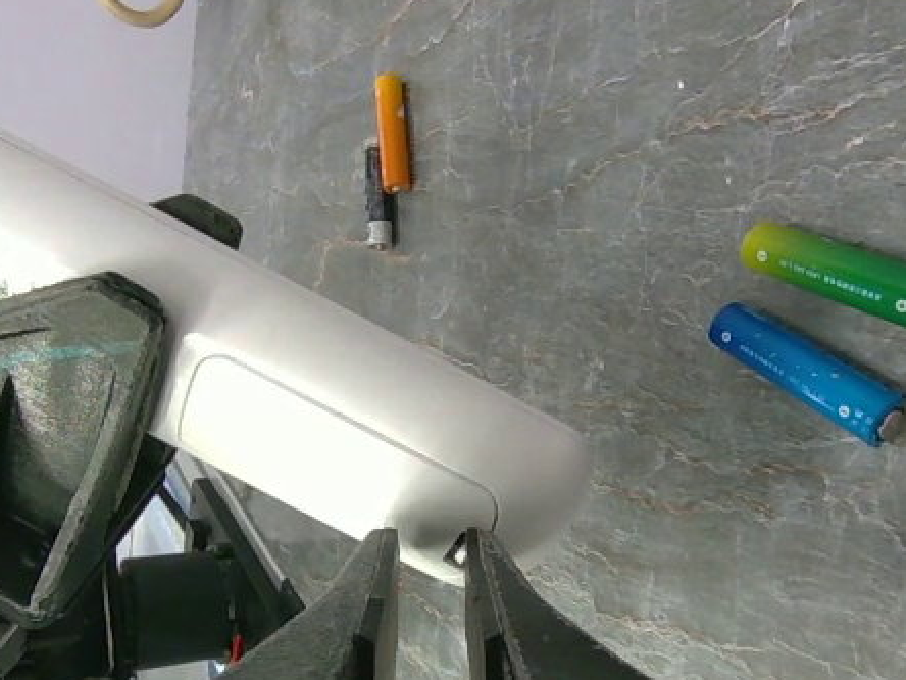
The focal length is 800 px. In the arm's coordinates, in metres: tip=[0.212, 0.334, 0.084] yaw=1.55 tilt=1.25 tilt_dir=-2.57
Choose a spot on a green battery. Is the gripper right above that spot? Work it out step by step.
Green battery: at (851, 276)
Going straight down, the gripper lands at: (427, 546)
Error right in the image ~ 0.047 m
Error up in the image ~ 0.049 m
Image right, in the arm's axes = (cos(yaw), sin(yaw)) = (cos(1.55), sin(1.55)) = (0.021, 1.000)
Image up, in the arm's axes = (-sin(yaw), cos(yaw)) = (-1.000, 0.021)
Move = error right * image right + error up * image up = 0.047 * (0.021, 1.000) + 0.049 * (-1.000, 0.021) = (-0.048, 0.048) m
New position = tip + move = (0.212, 0.334) + (-0.048, 0.048) = (0.164, 0.382) m
Length of the move = sqrt((-0.048)**2 + 0.048**2) = 0.068 m
Lined up (within 0.02 m)? 0.068 >= 0.02, so no
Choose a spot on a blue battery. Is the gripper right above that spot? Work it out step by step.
Blue battery: at (804, 372)
Going straight down, the gripper lands at: (427, 546)
Error right in the image ~ 0.036 m
Error up in the image ~ 0.033 m
Image right, in the arm's axes = (cos(yaw), sin(yaw)) = (cos(1.55), sin(1.55)) = (0.021, 1.000)
Image up, in the arm's axes = (-sin(yaw), cos(yaw)) = (-1.000, 0.021)
Move = error right * image right + error up * image up = 0.036 * (0.021, 1.000) + 0.033 * (-1.000, 0.021) = (-0.032, 0.037) m
New position = tip + move = (0.212, 0.334) + (-0.032, 0.037) = (0.180, 0.371) m
Length of the move = sqrt((-0.032)**2 + 0.037**2) = 0.049 m
Lined up (within 0.02 m)? 0.049 >= 0.02, so no
